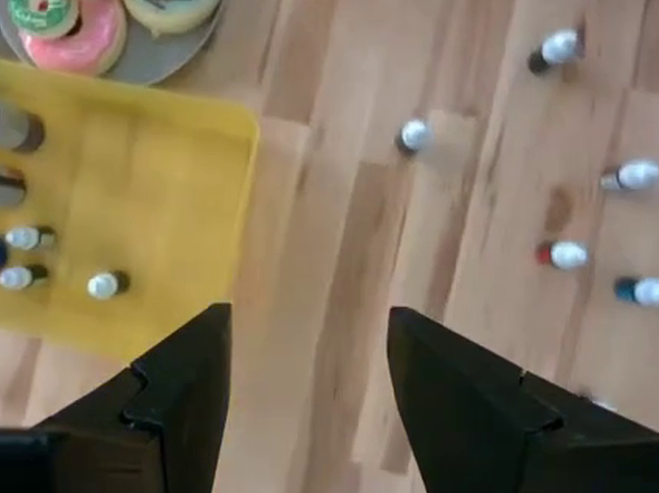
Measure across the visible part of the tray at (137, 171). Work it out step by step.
True size ≈ 20.6 cm
Opposite edges: (42, 336), (92, 79)
Size in pixels = √((92 - 42)² + (336 - 79)²) = 262 px
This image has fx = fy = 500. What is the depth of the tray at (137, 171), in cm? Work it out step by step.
Distance = focal length · true size / size in pixels = 500 · 20.6 / 262 = 39.3 cm
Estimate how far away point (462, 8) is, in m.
0.382
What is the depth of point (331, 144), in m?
0.390
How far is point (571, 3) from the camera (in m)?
0.373
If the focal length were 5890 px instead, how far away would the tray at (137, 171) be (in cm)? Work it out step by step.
Distance = focal length · true size / size in pixels = 5890 · 20.6 / 262 = 463.1 cm
